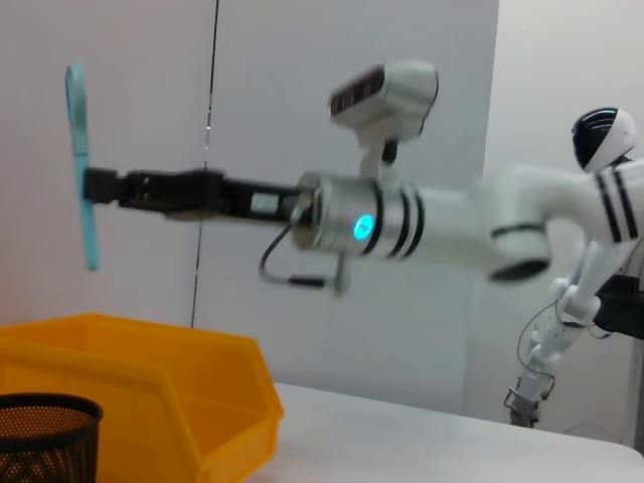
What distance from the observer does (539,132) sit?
6.901 feet

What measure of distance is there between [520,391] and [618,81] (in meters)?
1.103

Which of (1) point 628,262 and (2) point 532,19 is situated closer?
(1) point 628,262

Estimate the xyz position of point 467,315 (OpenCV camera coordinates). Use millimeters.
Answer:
(203, 95, 819)

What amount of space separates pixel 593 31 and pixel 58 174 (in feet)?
6.513

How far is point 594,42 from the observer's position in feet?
6.804

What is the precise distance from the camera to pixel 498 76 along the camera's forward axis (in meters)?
2.118

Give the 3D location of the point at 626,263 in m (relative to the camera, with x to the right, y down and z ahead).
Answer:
(0.822, 0.051, 1.638)

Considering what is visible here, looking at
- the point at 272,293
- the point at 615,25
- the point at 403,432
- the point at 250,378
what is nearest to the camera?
the point at 250,378

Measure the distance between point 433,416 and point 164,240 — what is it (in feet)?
1.348

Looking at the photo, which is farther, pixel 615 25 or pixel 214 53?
pixel 615 25

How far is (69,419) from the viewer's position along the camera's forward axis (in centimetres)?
39.6

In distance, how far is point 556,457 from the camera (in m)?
0.649

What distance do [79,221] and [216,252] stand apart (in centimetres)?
26.6

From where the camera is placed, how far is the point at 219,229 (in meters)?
0.891

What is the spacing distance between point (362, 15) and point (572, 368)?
1675mm

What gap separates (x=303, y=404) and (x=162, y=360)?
0.251 meters

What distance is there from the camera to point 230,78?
889 millimetres

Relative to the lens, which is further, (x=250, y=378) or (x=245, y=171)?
(x=245, y=171)

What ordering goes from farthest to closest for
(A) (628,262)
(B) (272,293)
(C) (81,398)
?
(A) (628,262), (B) (272,293), (C) (81,398)

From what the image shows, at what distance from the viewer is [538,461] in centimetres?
63.4

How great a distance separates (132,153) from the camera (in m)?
0.731

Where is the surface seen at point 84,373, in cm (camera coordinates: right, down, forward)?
(-16.5, 9.3, 44.2)
